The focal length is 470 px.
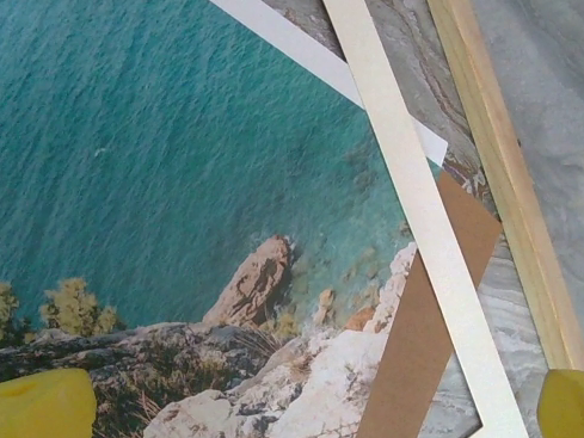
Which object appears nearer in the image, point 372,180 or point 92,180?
point 92,180

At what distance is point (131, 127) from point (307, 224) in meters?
0.078

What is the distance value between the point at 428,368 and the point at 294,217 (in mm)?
92

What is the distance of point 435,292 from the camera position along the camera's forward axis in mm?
219

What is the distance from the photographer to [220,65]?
19.5 centimetres

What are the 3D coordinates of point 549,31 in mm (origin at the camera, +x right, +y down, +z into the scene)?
(174, -126, 307)

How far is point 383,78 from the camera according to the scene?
0.233 meters

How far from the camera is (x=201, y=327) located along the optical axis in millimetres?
171

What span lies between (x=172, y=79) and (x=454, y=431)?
0.196 meters

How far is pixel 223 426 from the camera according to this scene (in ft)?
0.549

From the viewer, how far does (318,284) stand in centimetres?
19.4

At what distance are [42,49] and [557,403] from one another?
185mm

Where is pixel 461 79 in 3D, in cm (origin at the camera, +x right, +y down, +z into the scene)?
(9.5, -7.8, 25.8)

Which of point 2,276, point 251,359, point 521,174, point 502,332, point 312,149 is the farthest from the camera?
point 521,174

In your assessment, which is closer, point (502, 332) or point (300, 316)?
point (300, 316)

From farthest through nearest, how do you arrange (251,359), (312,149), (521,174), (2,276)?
1. (521,174)
2. (312,149)
3. (251,359)
4. (2,276)

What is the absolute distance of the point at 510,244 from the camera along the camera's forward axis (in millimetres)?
247

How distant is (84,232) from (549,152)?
0.263m

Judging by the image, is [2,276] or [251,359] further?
[251,359]

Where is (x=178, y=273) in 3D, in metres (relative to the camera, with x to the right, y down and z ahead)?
(-0.041, 0.020, 0.171)

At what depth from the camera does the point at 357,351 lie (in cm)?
19.6

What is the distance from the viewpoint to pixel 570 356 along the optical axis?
0.800 feet

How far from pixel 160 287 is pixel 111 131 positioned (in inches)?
2.31
